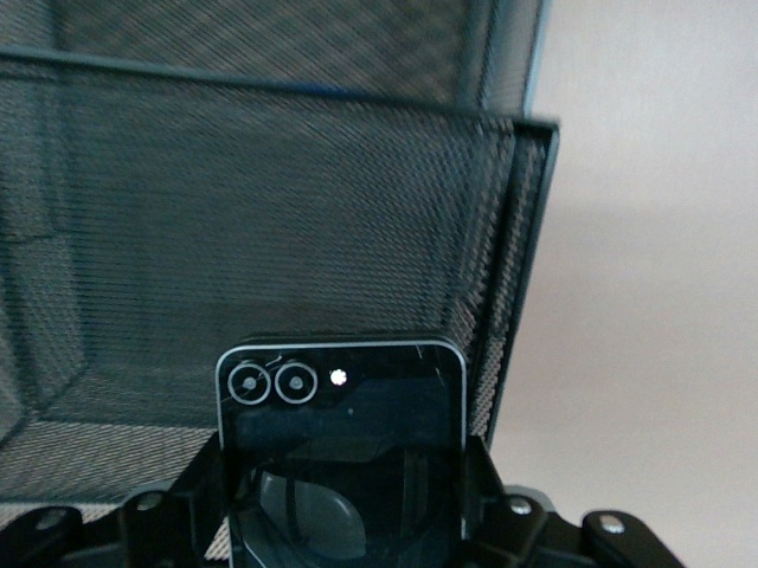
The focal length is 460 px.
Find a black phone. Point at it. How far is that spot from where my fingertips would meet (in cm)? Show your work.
Where the fingertips would meet: pixel (351, 452), depth ≈ 16.4 cm
Black phone: pixel (344, 432), depth ≈ 14.1 cm
Ahead = object depth − fingertip depth = 14.1 − 16.4 = -2.3 cm
Right of the fingertips ≈ -0.1 cm
Down from the fingertips ≈ -1.4 cm
Straight-line distance = √(ahead² + right² + down²) = √((-2.3)² + (-0.1)² + (-1.4)²) = 2.7 cm
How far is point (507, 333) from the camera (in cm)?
19.9
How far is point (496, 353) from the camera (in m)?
0.20
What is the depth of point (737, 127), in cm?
31.1
